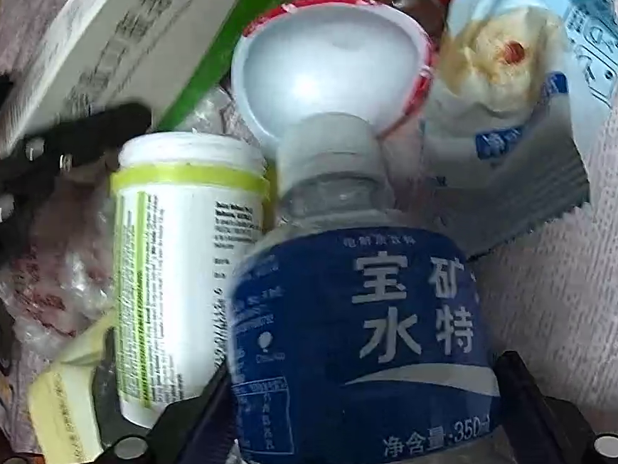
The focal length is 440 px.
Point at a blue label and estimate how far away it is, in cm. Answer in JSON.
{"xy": [357, 336], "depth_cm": 8.3}
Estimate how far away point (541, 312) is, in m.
0.123
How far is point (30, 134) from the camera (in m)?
0.124
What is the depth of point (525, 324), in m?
0.124
